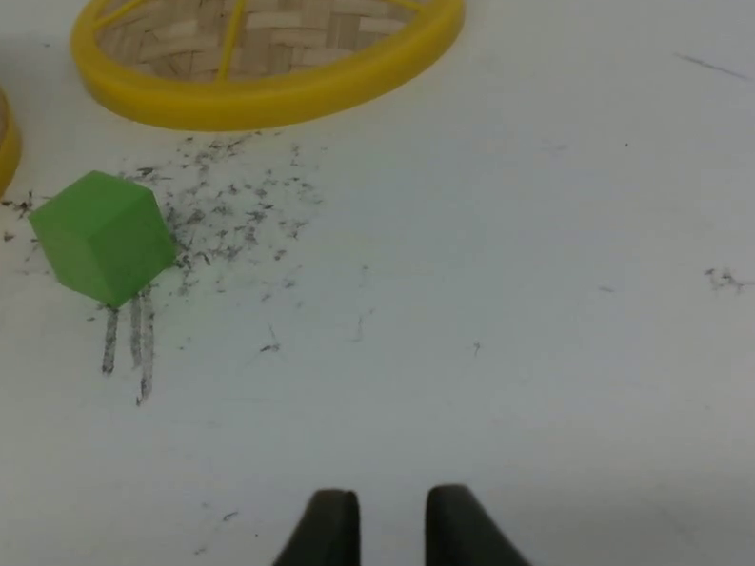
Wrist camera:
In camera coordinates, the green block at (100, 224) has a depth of 31.7 centimeters.
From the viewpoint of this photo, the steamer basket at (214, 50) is 43.5 centimeters away.
